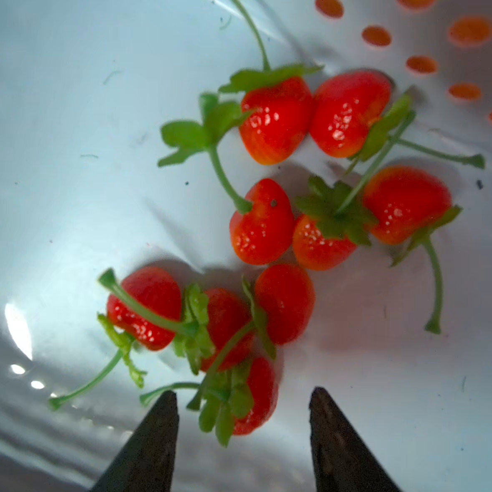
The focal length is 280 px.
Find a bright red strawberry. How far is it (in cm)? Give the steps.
Location: (352, 98)
Opposite edges: (316, 91), (372, 123)
Apparent span = √((372 - 316)² + (123 - 91)²) = 64 px
True span ≈ 2.1 cm
Distance = focal length × true span / apparent span = 280 × 2.1 / 64 = 9.2 cm
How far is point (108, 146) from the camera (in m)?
0.10
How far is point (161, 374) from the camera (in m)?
0.11
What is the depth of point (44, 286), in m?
0.10
